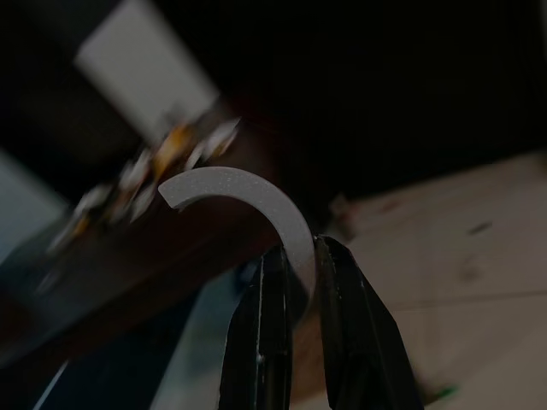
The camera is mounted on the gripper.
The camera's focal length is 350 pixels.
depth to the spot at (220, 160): 70.6 cm
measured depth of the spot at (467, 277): 90.9 cm
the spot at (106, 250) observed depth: 77.1 cm
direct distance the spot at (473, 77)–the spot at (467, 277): 53.0 cm
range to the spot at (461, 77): 91.0 cm
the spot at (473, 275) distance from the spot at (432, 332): 18.8 cm
